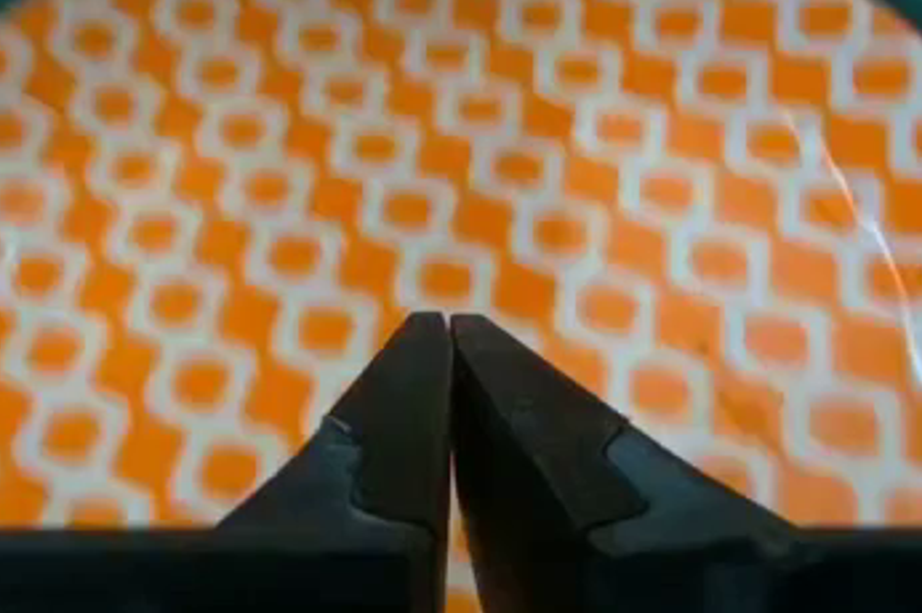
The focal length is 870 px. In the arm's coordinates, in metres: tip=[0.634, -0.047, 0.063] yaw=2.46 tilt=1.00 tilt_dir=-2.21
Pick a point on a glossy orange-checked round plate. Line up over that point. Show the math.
Glossy orange-checked round plate: at (382, 73)
Going straight down, the gripper lands at: (449, 499)
Gap right in the picture ≈ -0.009 m
Gap up in the picture ≈ 0.083 m
Picture right, in the arm's axes = (cos(yaw), sin(yaw)) = (cos(2.46), sin(2.46)) = (-0.777, 0.630)
Picture up, in the arm's axes = (-sin(yaw), cos(yaw)) = (-0.630, -0.777)
Move = gap right · picture right + gap up · picture up = -0.009 · (-0.777, 0.630) + 0.083 · (-0.630, -0.777) = (-0.045, -0.070) m
New position = tip + move = (0.634, -0.047) + (-0.045, -0.070) = (0.589, -0.117) m
Distance to move = √((-0.045)² + (-0.070)²) = 0.083 m
Lined up already (within 0.02 m)? 0.083 ≥ 0.02, so no
